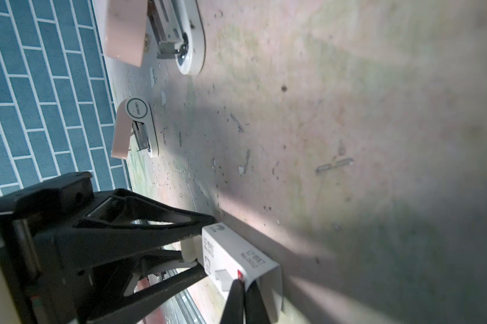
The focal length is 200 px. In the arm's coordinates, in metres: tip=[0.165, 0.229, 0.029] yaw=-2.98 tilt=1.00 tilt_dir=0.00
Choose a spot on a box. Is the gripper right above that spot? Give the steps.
Box: at (234, 260)
Where the gripper would land: (267, 273)
Gap right in the picture ≈ -0.005 m
Gap up in the picture ≈ 0.013 m
Picture right, in the arm's axes = (cos(yaw), sin(yaw)) = (cos(-2.98), sin(-2.98)) = (-0.987, -0.161)
Picture up, in the arm's axes = (-sin(yaw), cos(yaw)) = (0.161, -0.987)
Move = gap right · picture right + gap up · picture up = -0.005 · (-0.987, -0.161) + 0.013 · (0.161, -0.987) = (0.007, -0.012) m
Goal = tip + move = (0.165, 0.229) + (0.007, -0.012) = (0.172, 0.217) m
Distance to move = √(0.007² + (-0.012)²) = 0.014 m
Lined up (within 0.02 m)? 0.014 < 0.02, so yes
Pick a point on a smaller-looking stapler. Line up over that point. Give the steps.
Smaller-looking stapler: at (135, 122)
Where the gripper would land: (267, 273)
Gap right in the picture ≈ -0.208 m
Gap up in the picture ≈ 0.056 m
Picture right, in the arm's axes = (cos(yaw), sin(yaw)) = (cos(-2.98), sin(-2.98)) = (-0.987, -0.161)
Picture up, in the arm's axes = (-sin(yaw), cos(yaw)) = (0.161, -0.987)
Move = gap right · picture right + gap up · picture up = -0.208 · (-0.987, -0.161) + 0.056 · (0.161, -0.987) = (0.214, -0.022) m
Goal = tip + move = (0.165, 0.229) + (0.214, -0.022) = (0.379, 0.207) m
Distance to move = √(0.214² + (-0.022)²) = 0.215 m
Lined up before the move (within 0.02 m)? 0.215 ≥ 0.02, so no
